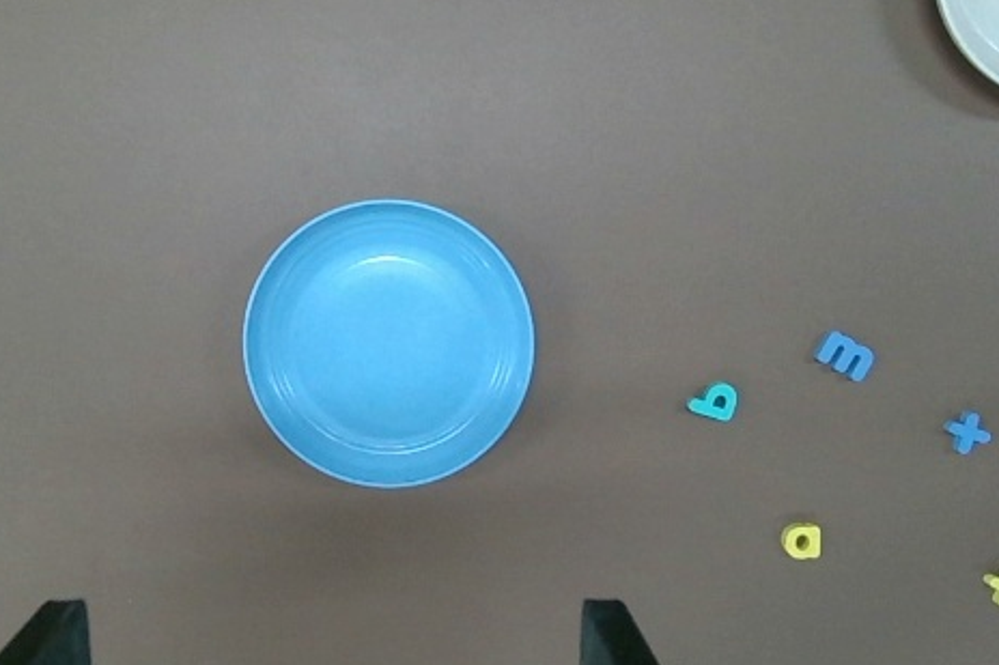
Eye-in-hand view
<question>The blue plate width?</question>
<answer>196 mm</answer>
